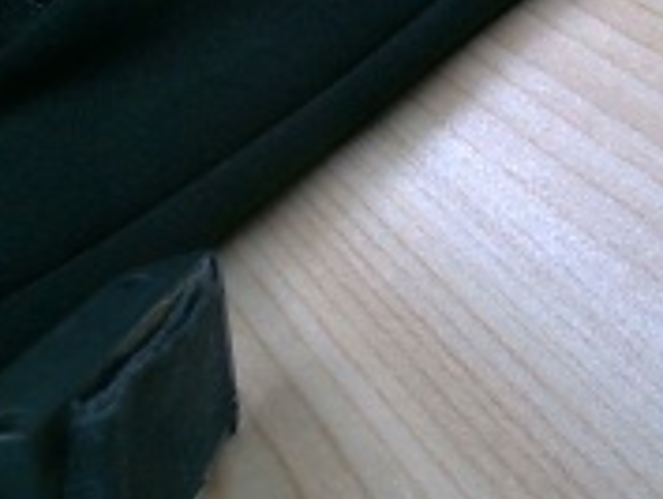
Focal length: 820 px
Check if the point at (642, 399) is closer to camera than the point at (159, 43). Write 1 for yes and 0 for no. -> 1
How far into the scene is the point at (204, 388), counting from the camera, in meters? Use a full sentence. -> The point at (204, 388) sits 0.084 metres from the camera.
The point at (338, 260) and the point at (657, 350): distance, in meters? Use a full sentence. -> The segment joining the point at (338, 260) and the point at (657, 350) has a length of 0.044 metres.
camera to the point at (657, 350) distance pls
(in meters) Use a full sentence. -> The range from the camera to the point at (657, 350) is 0.099 metres.
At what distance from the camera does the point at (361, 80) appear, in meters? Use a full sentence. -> From where the picture was taken, the point at (361, 80) is about 0.121 metres away.
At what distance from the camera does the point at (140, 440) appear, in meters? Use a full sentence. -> Relative to the camera, the point at (140, 440) sits at a depth of 0.070 metres.
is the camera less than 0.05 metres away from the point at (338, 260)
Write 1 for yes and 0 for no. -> 0
